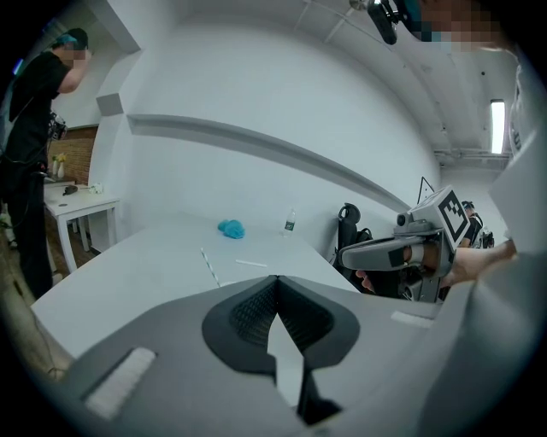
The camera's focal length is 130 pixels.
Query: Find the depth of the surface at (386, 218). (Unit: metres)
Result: That's 1.65 m.
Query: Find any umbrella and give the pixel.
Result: I can't tell, because I don't see any umbrella.
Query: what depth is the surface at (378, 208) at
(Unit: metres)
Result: I'd estimate 1.55 m.
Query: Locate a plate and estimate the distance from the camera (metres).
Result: There isn't a plate in this view.
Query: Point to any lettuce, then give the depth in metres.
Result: I don't see any lettuce in this image.
